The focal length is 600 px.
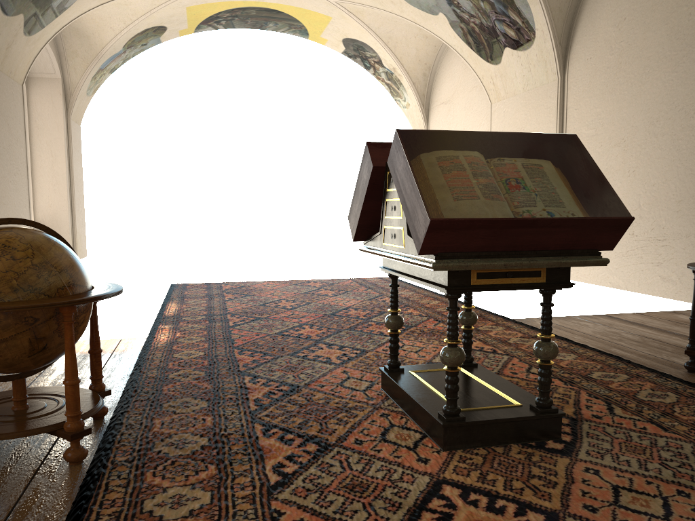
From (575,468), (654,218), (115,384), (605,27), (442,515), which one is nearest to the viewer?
(442,515)

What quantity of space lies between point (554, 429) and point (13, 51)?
12.6 meters

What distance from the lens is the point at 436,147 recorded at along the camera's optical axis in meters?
3.62

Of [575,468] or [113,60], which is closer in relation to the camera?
[575,468]

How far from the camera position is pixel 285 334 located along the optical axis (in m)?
7.10

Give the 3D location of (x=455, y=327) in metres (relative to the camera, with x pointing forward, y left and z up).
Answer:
(3.62, -0.65, -0.33)

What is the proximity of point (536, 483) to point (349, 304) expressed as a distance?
6.21 meters

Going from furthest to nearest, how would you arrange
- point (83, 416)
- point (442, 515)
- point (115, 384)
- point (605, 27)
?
point (605, 27)
point (115, 384)
point (83, 416)
point (442, 515)

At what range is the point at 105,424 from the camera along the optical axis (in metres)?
4.20

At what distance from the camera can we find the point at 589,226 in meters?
3.43

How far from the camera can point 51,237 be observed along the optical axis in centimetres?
374

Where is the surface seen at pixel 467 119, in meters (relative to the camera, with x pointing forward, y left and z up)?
(17.18, -3.42, 4.38)

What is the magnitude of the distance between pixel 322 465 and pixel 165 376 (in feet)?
7.81

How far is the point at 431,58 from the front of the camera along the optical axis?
18.9 metres

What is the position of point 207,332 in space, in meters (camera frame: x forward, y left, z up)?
(7.17, 1.67, -0.72)

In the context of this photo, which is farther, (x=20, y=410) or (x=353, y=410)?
(x=353, y=410)

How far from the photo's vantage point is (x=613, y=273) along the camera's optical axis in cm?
1120

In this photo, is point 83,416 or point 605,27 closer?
point 83,416

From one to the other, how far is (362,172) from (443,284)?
4.24 feet

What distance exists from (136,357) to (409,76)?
15575 millimetres

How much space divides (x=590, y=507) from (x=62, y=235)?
17528mm

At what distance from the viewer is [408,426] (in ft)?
13.3

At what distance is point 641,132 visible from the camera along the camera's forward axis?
409 inches
